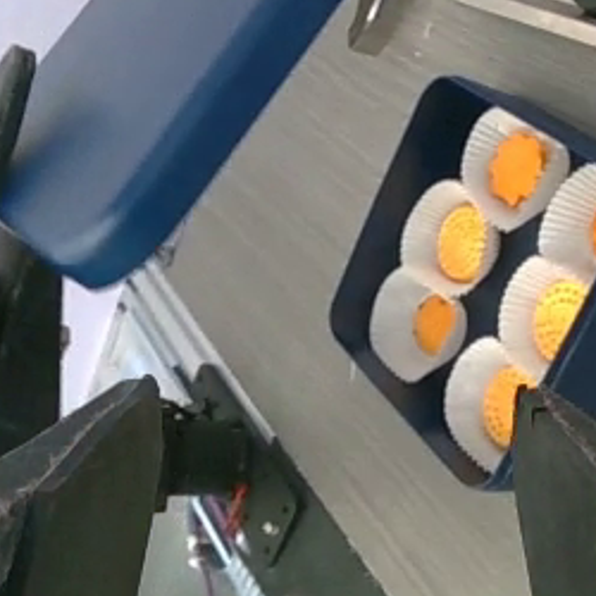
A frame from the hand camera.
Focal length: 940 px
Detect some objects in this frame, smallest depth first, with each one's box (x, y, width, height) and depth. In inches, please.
1. orange round disc: [532, 279, 54, 83]; 20.1 in
2. white paper cup: [498, 255, 91, 126]; 20.5 in
3. white paper cup: [446, 336, 69, 138]; 21.7 in
4. white paper cup: [460, 110, 110, 121]; 22.0 in
5. orange round disc: [436, 205, 53, 79]; 22.7 in
6. white paper cup: [401, 181, 100, 117]; 23.6 in
7. white paper cup: [370, 269, 97, 115]; 24.2 in

